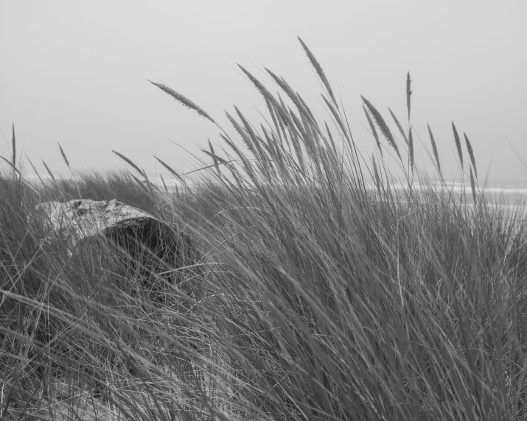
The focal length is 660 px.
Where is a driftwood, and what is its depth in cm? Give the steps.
Pixel: (125, 239)
Opposite edges: (38, 205), (193, 267)
Apparent size = √((193 − 38)² + (267 − 205)²) = 167 px
True size ≈ 90.0 cm
Depth = focal length × true size / apparent size = 660 × 90.0 / 167 = 355.7 cm
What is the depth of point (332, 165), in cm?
234.6
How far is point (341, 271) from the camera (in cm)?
208.3
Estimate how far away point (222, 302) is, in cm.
233.4
